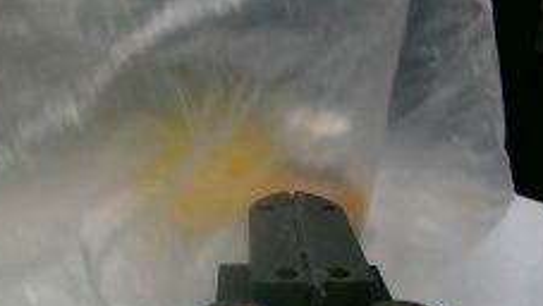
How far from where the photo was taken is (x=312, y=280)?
3.19 inches

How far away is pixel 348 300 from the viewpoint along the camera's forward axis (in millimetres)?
79

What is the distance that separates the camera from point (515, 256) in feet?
1.52

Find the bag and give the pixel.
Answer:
(94, 156)

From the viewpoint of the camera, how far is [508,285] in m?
0.42

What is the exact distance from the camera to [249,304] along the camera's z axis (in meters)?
0.07

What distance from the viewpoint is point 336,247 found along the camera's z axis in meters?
0.09
